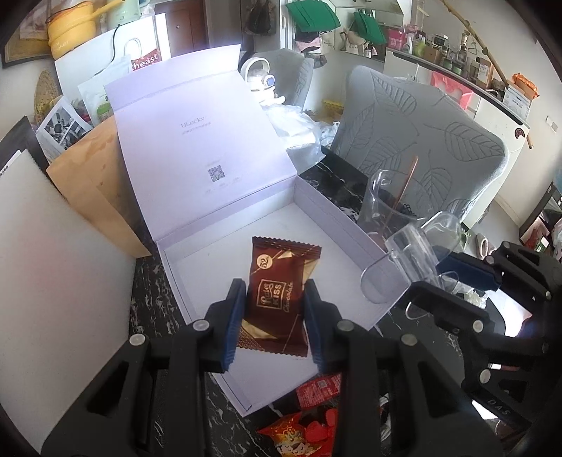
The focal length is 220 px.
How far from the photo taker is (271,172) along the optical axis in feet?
0.995

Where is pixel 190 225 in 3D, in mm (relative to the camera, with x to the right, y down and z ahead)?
(-107, -1, 263)

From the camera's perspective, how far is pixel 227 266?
0.928ft

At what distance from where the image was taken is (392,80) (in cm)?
39.5

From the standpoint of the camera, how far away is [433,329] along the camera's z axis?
21.2cm

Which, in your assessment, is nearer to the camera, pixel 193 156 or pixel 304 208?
pixel 193 156

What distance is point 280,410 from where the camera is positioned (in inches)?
6.71

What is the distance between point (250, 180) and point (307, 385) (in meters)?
0.265

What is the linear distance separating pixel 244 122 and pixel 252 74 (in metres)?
0.235

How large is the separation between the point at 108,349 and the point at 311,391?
0.242 meters

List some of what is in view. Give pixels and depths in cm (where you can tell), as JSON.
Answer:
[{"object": "brown chocolate packet", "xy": [278, 292], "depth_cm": 11.5}, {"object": "open white box", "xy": [344, 225], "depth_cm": 27.2}, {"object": "red snack wrappers", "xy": [316, 433]}]

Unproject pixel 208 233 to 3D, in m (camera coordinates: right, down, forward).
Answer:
(-0.090, 0.011, 0.291)

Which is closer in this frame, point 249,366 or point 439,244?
point 439,244

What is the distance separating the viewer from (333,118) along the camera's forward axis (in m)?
2.116

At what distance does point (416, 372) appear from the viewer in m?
0.046

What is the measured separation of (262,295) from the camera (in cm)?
11.6

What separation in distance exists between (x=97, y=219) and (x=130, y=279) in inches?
3.98

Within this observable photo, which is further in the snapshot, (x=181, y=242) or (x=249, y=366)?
(x=181, y=242)
